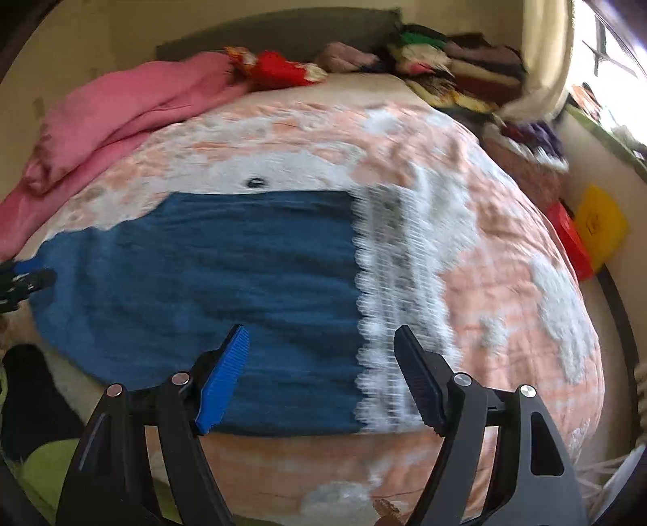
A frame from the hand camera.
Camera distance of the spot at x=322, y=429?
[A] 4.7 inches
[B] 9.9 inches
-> A
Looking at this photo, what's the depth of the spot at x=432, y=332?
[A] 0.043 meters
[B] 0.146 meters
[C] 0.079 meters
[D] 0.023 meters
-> B
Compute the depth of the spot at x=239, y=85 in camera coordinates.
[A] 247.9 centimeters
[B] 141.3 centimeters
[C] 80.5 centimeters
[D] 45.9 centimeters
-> C
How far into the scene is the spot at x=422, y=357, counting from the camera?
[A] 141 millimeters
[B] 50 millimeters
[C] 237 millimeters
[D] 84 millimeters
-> D
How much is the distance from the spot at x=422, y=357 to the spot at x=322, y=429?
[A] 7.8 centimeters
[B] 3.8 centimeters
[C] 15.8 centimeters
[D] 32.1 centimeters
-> A
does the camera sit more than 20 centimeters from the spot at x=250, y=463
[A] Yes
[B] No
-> B
